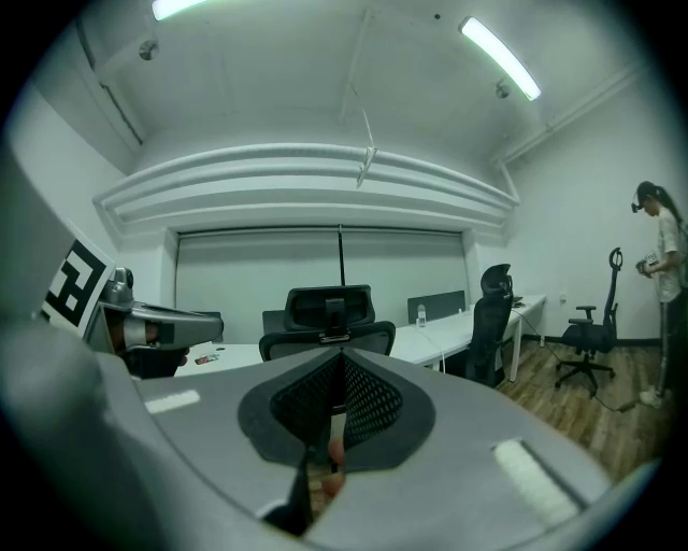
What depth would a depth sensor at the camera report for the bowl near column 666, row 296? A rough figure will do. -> I don't see any bowl in this image.
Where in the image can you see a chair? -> column 328, row 319
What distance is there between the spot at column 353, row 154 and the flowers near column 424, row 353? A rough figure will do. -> I can't tell, because I don't see any flowers.
